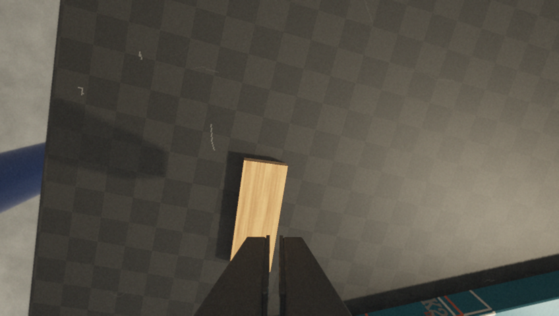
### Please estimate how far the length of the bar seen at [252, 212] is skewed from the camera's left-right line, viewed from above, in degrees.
81°

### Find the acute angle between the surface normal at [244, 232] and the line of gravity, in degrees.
0°

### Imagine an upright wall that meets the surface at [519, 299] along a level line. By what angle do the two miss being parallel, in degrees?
0°

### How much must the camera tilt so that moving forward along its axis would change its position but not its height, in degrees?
77°

